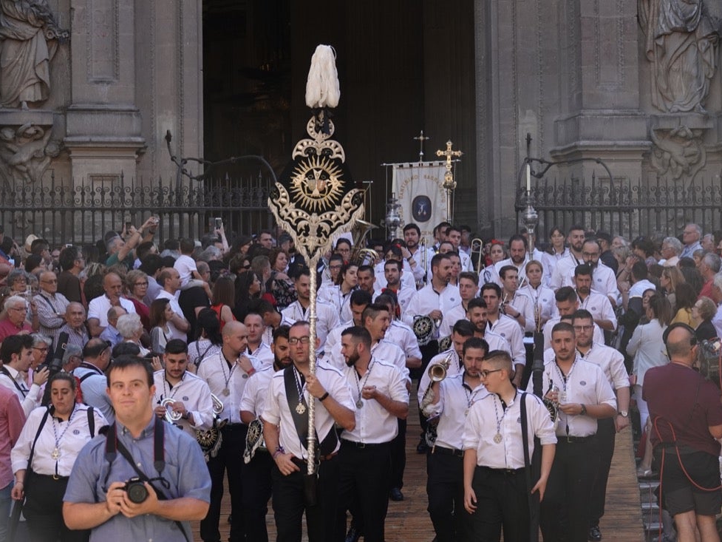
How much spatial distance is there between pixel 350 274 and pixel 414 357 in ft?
5.70

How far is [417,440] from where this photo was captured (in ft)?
45.2

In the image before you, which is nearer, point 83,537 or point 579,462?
point 83,537

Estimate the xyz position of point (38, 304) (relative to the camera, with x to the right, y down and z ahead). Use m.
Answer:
(-3.05, 0.31, 12.50)

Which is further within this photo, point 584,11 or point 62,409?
point 584,11

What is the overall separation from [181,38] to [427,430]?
1445 cm

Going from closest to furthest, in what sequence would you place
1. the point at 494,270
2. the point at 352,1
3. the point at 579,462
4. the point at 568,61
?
the point at 579,462 → the point at 494,270 → the point at 568,61 → the point at 352,1

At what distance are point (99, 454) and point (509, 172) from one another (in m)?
18.0

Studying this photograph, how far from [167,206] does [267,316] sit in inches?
327

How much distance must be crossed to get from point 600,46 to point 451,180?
12.5 feet

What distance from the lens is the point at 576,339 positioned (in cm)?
1035

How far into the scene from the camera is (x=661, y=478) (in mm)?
9293

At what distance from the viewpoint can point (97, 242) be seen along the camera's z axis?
58.5ft

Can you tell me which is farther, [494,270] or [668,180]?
[668,180]

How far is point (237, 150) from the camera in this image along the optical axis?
3677 cm

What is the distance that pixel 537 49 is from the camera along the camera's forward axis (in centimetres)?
2357

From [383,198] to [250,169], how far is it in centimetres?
429

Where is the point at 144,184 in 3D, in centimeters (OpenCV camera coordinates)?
(-369, -147, 2249)

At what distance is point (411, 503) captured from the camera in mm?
11706

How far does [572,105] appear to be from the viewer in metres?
23.1

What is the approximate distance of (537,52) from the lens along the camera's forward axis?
23554mm

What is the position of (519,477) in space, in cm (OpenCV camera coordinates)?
(107, 140, 892)

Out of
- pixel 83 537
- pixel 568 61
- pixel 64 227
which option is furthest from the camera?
pixel 568 61
